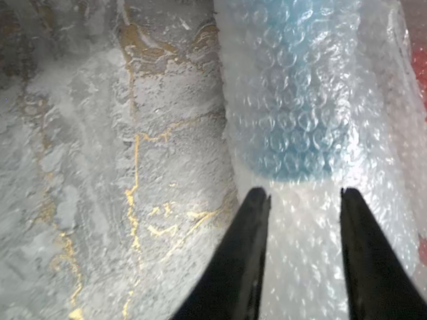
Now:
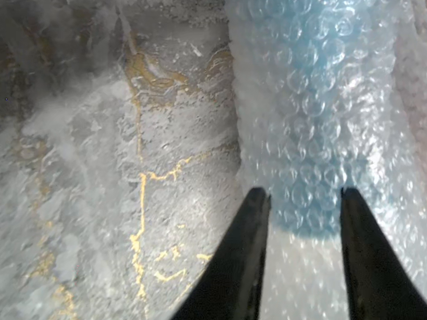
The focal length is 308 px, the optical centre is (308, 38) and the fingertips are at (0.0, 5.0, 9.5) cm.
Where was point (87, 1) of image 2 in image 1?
out of view
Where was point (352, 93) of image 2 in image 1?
[320, 45]
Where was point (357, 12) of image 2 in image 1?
out of view
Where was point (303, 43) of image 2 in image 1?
[276, 2]
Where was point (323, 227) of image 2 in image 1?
[298, 168]
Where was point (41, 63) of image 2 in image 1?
[43, 29]
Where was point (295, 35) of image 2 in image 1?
out of view
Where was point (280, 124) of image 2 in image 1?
[259, 77]
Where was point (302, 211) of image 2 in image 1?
[279, 155]
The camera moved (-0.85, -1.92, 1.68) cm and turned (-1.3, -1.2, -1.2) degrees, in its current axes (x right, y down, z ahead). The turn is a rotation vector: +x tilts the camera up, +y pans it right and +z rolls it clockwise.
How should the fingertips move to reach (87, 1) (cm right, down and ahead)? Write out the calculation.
Same point in image 1: out of view, so can't triangulate
Estimated depth ≈ 13.5 cm
Right of the camera = (x - centre x) * depth / focal length = (87 - 308) * 13.5 / 308 = -9.7 cm
Down from the camera = (y - centre y) * depth / focal length = (1 - 38) * 13.5 / 308 = -1.6 cm
From the fingertips = (right, down, depth) - fingertips = (-9.7, -1.6, 13.5) - (0.0, 5.0, 9.5) = (-9.7, -6.6, 4.0) cm
Would closing now pinch that exact spot? no
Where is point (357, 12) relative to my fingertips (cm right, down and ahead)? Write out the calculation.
Same point in image 1: out of view, so can't triangulate
Estimated depth ≈ 13.0 cm
Right of the camera = (x - centre x) * depth / focal length = (357 - 308) * 13.0 / 308 = 2.1 cm
Down from the camera = (y - centre y) * depth / focal length = (12 - 38) * 13.0 / 308 = -1.1 cm
From the fingertips = (right, down, depth) - fingertips = (2.1, -1.1, 13.0) - (0.0, 5.0, 9.5) = (2.1, -6.1, 3.5) cm
Would closing now pinch that exact spot? no
